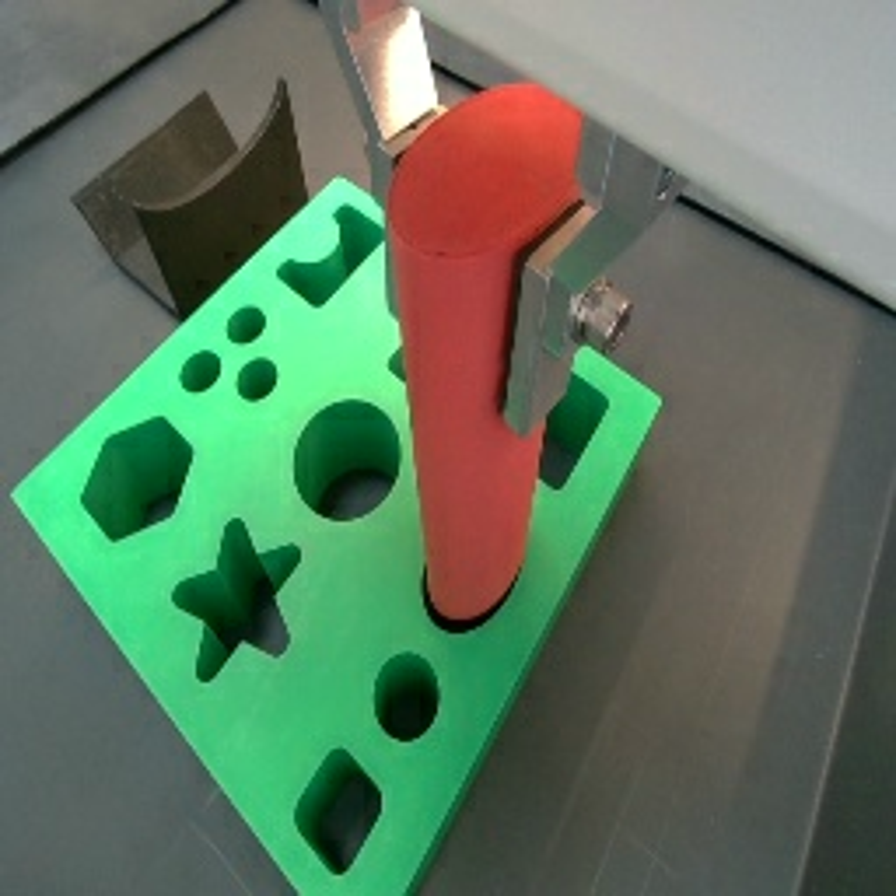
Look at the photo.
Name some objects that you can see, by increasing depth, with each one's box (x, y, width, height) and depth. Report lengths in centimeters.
green shape sorter board: [14, 182, 644, 714], 25.3 cm
dark brown curved block: [74, 80, 234, 238], 32.9 cm

